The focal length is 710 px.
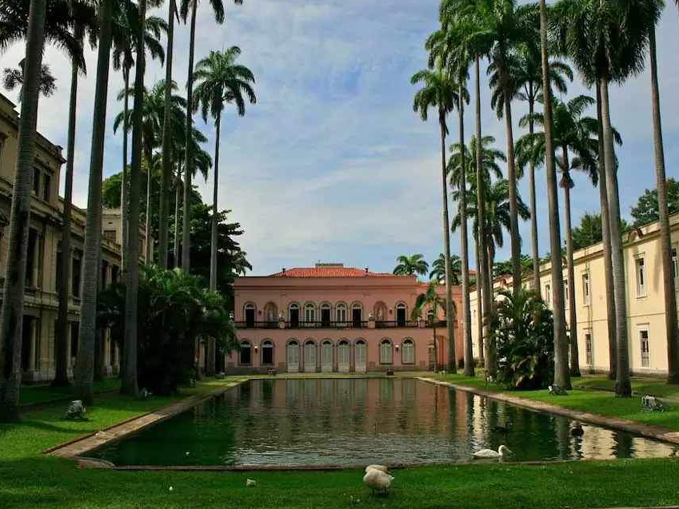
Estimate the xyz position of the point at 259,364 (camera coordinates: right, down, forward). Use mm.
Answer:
(-6616, 9135, 58869)

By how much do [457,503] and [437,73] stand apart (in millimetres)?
40373

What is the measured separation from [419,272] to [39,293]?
167ft

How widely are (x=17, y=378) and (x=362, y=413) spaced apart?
34.2ft

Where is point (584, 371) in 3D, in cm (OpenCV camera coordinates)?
(1421, 678, 4112)

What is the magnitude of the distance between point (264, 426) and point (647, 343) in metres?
21.9

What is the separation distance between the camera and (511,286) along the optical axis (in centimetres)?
5417

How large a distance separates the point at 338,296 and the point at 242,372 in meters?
10.3

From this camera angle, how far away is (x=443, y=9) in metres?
37.1

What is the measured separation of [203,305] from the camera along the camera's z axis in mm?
27125

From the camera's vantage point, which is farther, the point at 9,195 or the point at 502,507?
the point at 9,195

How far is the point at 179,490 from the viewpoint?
29.4 feet

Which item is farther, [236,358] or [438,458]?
[236,358]

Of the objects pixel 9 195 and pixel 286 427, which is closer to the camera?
pixel 286 427

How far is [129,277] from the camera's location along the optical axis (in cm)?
2500

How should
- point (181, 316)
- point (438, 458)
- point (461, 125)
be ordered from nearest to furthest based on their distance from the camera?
point (438, 458)
point (181, 316)
point (461, 125)

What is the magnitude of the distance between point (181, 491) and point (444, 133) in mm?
40722

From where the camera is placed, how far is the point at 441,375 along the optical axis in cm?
4736

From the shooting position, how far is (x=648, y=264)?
32649 mm

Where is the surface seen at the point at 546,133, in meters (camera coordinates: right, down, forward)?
(7.76, -4.56, 26.51)

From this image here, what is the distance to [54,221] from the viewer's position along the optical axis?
117 ft

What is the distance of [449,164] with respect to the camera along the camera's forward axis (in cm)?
4958

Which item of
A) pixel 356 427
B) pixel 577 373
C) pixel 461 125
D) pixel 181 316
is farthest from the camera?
pixel 461 125
